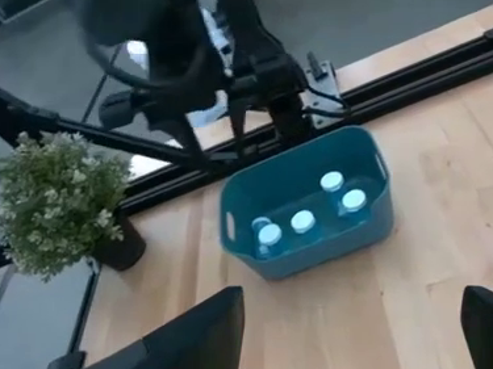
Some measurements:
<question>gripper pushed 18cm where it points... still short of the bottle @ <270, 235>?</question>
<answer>Yes.</answer>
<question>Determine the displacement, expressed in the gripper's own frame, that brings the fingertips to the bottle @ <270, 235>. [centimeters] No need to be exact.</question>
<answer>Shift 6cm left, 12cm down and 35cm forward.</answer>
